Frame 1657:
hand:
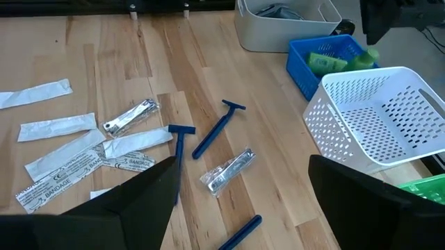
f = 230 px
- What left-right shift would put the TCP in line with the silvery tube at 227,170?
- Left by 1.2cm.
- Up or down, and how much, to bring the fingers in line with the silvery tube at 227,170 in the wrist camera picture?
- Down by 11.1cm.
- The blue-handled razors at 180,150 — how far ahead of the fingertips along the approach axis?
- 18.4cm.
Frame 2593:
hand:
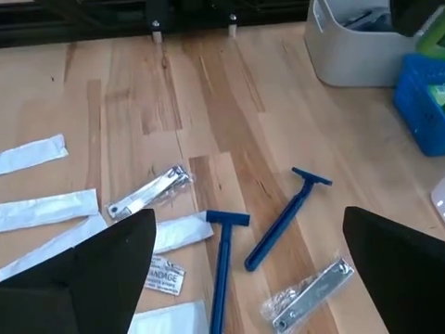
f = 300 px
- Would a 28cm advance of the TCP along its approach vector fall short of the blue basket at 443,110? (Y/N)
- N.
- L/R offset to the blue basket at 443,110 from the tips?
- Right by 21.2cm.
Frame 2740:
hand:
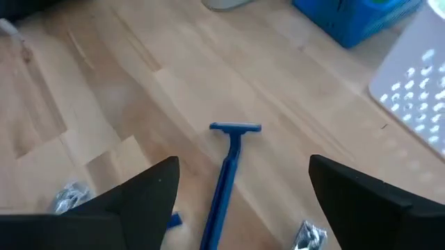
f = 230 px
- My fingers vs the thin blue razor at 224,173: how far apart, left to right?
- Left by 1.2cm.
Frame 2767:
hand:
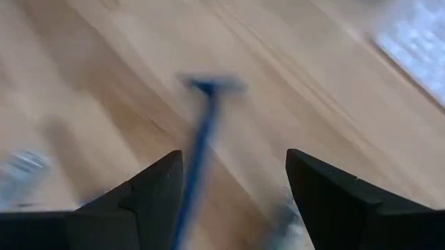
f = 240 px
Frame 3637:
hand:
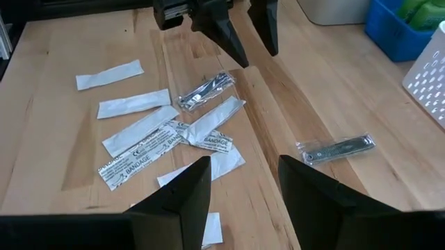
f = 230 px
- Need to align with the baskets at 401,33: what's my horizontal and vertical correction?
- Right by 23.9cm, then up by 6.6cm.
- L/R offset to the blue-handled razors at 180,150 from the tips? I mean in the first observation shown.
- Left by 7.7cm.
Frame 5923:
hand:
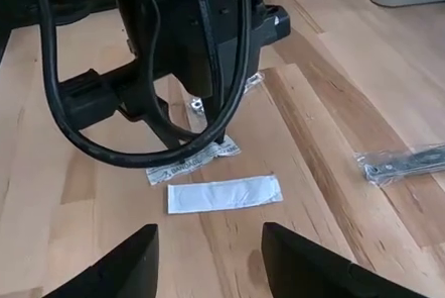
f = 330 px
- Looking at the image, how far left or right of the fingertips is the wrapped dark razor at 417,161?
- Right by 17.3cm.
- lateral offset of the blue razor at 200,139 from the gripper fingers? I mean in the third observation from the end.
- Left by 2.0cm.
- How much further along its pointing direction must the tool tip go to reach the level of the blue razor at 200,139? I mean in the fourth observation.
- 4.8cm.
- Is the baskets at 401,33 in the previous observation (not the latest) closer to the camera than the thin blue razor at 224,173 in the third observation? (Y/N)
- N.
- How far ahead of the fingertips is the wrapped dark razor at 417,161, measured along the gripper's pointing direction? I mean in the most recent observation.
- 14.7cm.
